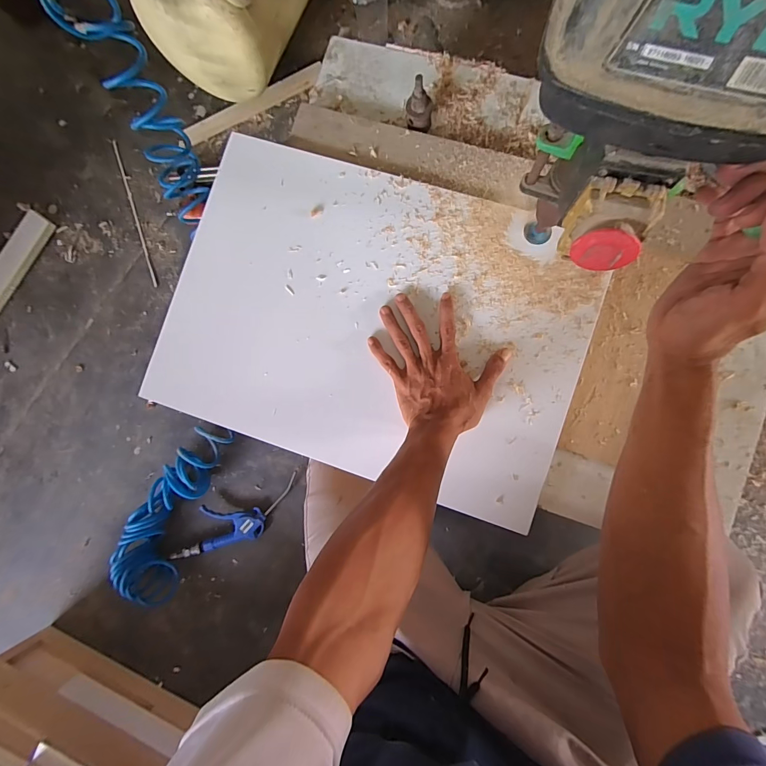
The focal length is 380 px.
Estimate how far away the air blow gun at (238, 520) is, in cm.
76.2
